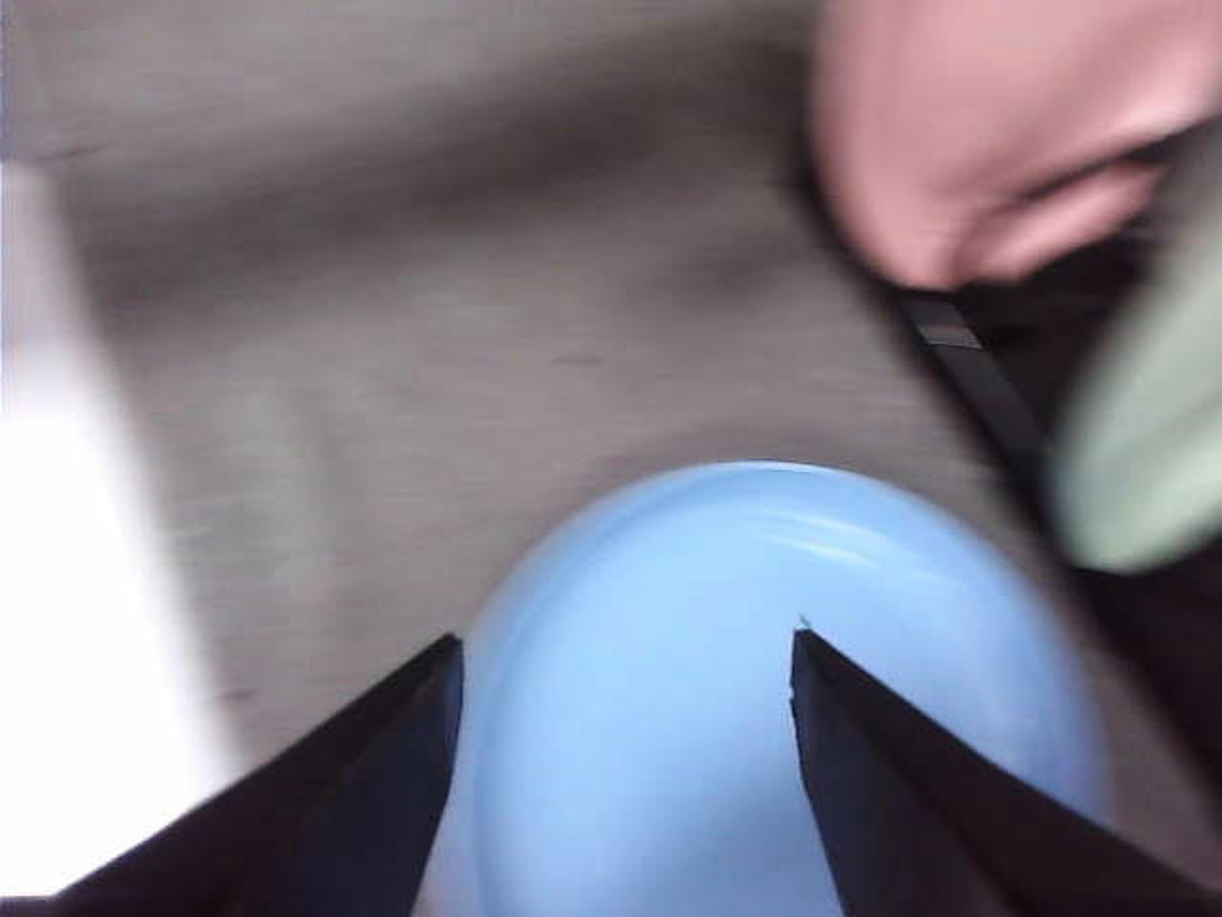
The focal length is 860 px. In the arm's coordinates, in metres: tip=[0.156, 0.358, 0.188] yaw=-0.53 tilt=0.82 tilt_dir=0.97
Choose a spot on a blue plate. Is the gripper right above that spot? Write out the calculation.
Blue plate: at (764, 575)
Going straight down, the gripper lands at: (584, 774)
Gap right in the picture: about 0.062 m
Gap up in the picture: about 0.066 m
Picture right, in the arm's axes = (cos(yaw), sin(yaw)) = (cos(-0.53), sin(-0.53)) = (0.863, -0.506)
Picture up, in the arm's axes = (-sin(yaw), cos(yaw)) = (0.506, 0.863)
Move = gap right * picture right + gap up * picture up = 0.062 * (0.863, -0.506) + 0.066 * (0.506, 0.863) = (0.087, 0.026) m
New position = tip + move = (0.156, 0.358) + (0.087, 0.026) = (0.243, 0.384) m
Distance to move = sqrt(0.087^2 + 0.026^2) = 0.091 m
Lined up (within 0.02 m)? 0.091 >= 0.02, so no
